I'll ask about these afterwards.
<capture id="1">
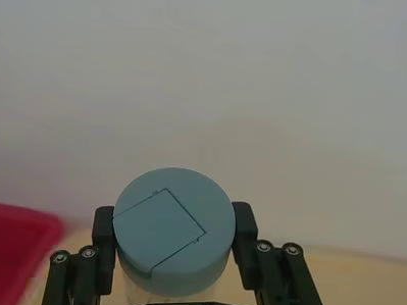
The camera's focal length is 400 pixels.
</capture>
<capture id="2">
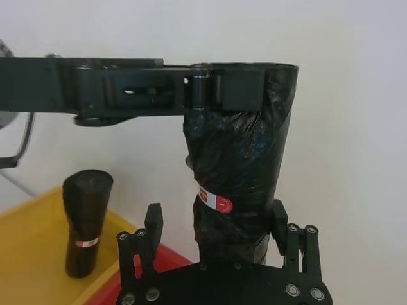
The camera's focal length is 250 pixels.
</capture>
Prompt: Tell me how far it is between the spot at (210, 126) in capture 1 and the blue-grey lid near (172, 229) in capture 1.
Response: 15.5 cm

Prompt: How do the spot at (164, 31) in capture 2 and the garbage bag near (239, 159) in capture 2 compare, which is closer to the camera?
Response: the garbage bag near (239, 159) in capture 2

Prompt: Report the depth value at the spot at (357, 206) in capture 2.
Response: 26.2 cm

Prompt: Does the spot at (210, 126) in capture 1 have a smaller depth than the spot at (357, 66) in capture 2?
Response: no

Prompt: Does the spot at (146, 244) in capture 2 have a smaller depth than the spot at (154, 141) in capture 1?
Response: yes

